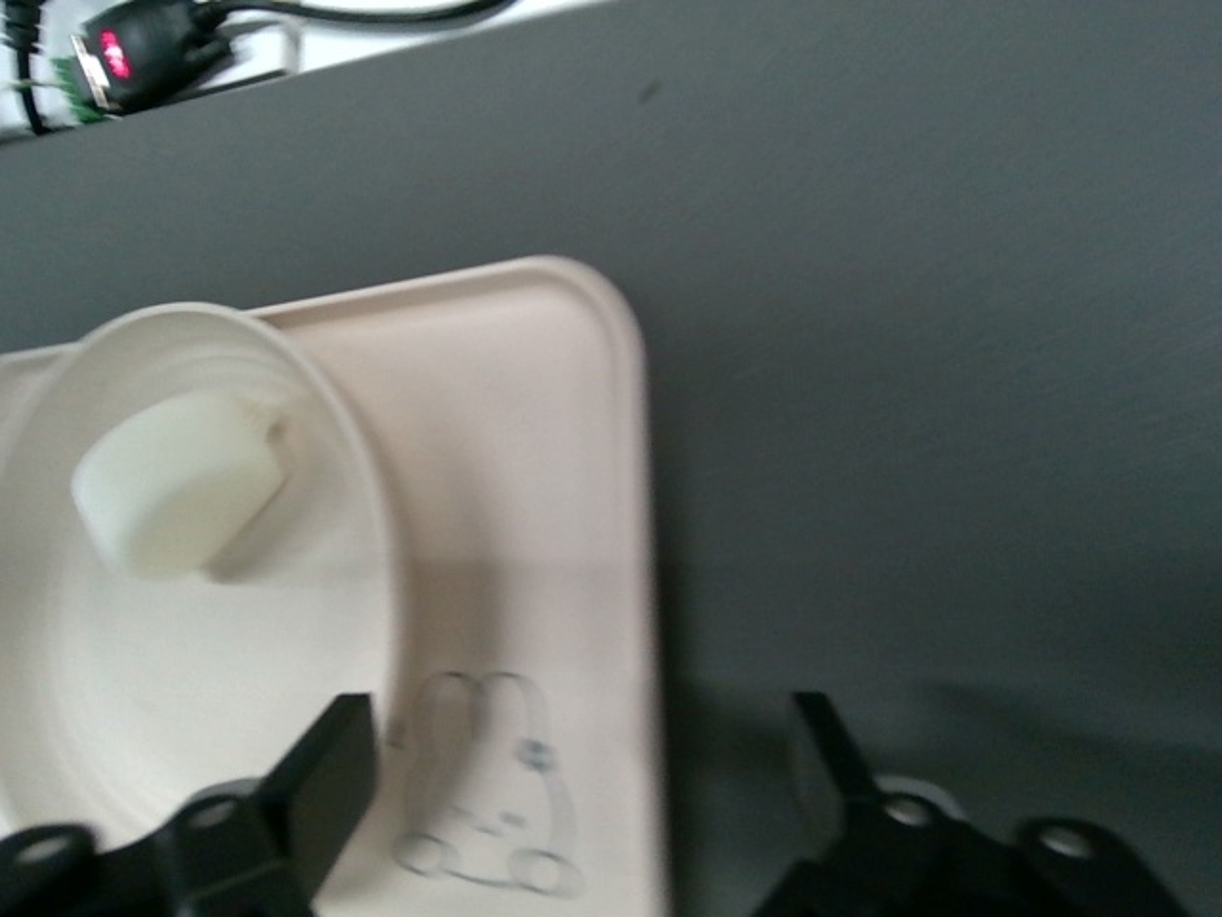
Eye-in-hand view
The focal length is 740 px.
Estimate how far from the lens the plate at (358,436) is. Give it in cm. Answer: 23.0 centimeters, roughly.
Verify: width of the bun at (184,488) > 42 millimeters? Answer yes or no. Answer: Yes
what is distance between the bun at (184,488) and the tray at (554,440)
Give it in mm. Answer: I get 108 millimeters.
